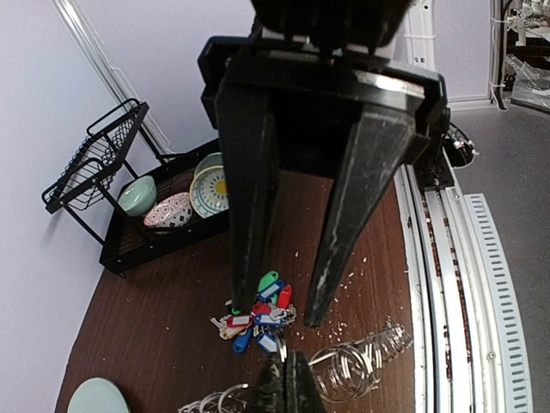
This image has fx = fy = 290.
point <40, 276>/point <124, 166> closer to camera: Point <40, 276>
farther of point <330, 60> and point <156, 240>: Point <156, 240>
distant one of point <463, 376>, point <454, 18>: Point <454, 18>
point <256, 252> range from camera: 0.096 metres
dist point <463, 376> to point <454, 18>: 0.691 metres
